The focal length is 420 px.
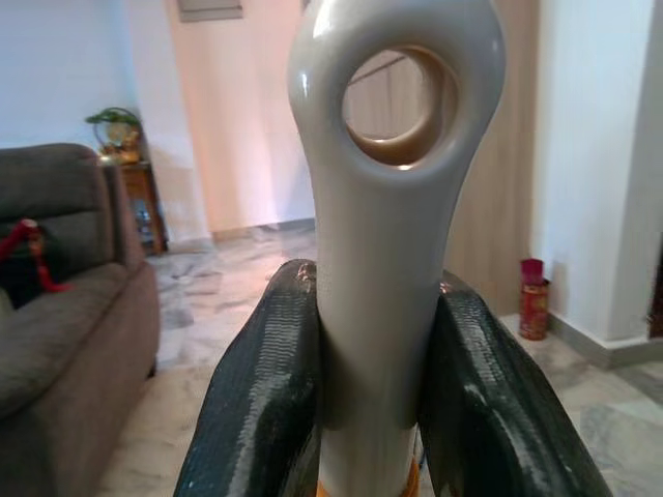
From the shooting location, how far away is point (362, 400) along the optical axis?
0.07 meters

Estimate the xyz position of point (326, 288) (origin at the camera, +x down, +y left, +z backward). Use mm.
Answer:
(7, 1, -68)

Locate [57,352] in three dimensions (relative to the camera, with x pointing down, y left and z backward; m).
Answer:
(0.226, 0.582, -0.877)

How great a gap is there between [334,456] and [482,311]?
0.129ft

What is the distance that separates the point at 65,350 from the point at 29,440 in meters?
0.17

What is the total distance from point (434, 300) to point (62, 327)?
1083 millimetres

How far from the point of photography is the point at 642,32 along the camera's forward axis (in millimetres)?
1154

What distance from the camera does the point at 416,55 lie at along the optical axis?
6.6 cm

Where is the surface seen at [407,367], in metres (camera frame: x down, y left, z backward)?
(0.021, -0.013, -0.073)

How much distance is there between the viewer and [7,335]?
34.96 inches

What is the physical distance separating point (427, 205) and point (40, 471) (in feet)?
3.53

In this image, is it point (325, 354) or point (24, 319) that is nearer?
point (325, 354)

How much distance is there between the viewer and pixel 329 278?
67mm

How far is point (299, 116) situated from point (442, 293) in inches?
1.54

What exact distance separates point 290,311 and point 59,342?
1036 mm

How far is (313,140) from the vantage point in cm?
6.1

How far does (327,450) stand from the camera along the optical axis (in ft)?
0.26

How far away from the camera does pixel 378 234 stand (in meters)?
0.06

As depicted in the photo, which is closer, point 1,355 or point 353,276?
point 353,276

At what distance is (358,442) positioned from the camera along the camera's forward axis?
78 millimetres

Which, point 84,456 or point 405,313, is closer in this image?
point 405,313
